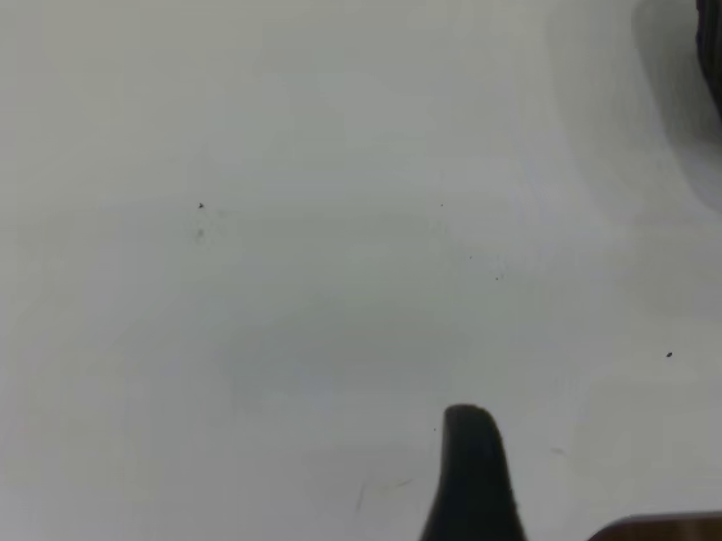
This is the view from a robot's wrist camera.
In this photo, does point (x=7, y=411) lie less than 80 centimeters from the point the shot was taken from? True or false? true
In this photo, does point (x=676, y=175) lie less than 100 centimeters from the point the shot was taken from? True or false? true
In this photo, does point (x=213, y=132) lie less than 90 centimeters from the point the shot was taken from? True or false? true
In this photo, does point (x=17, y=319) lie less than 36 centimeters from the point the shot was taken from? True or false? false
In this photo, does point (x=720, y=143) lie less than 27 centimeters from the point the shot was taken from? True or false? false
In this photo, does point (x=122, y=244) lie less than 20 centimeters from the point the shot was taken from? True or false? false
